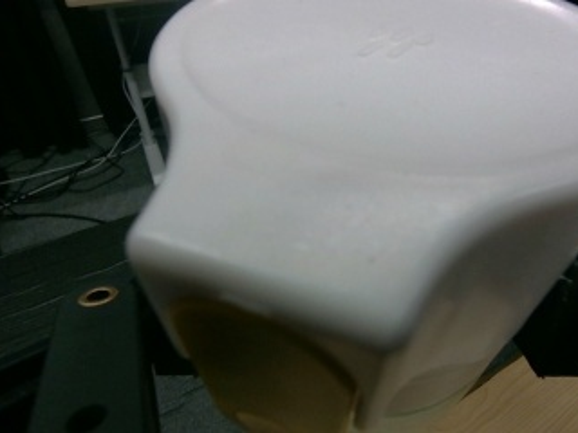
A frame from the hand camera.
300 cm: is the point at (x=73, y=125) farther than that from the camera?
No.
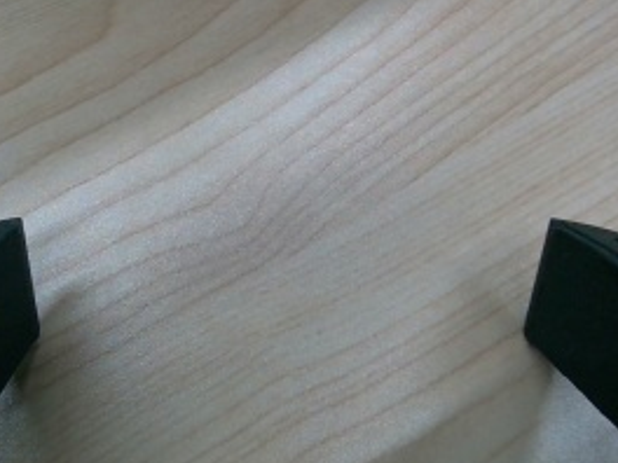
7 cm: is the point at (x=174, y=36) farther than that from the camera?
Yes.
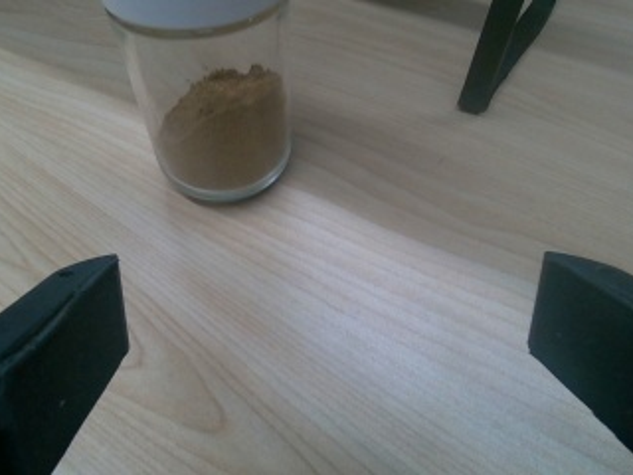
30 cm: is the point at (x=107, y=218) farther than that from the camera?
No.
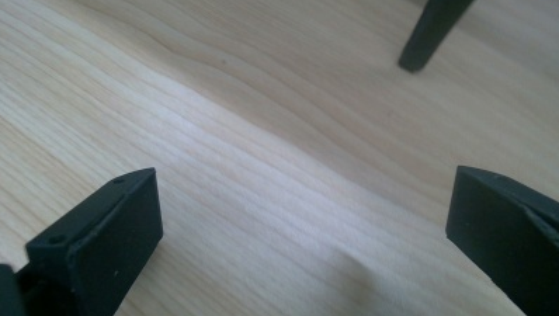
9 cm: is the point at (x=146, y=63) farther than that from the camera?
Yes.
